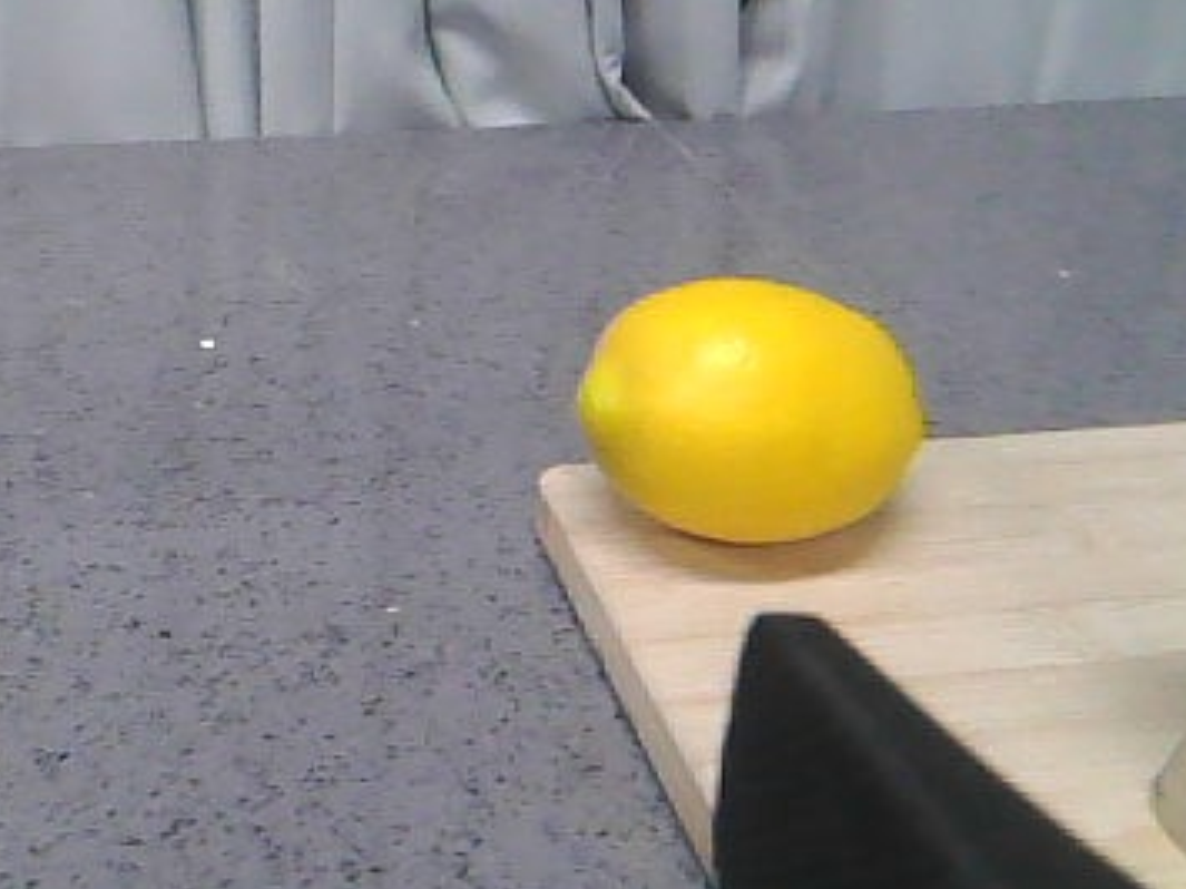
**Estimate the lemon at <750, 409>'s real width, not how big it looks in the image. [inches] Don't use digits.**
Three inches

**What's the camera's distance to the cutting board at <1070, 586> in inches? Don't use digits.**
Sixteen inches

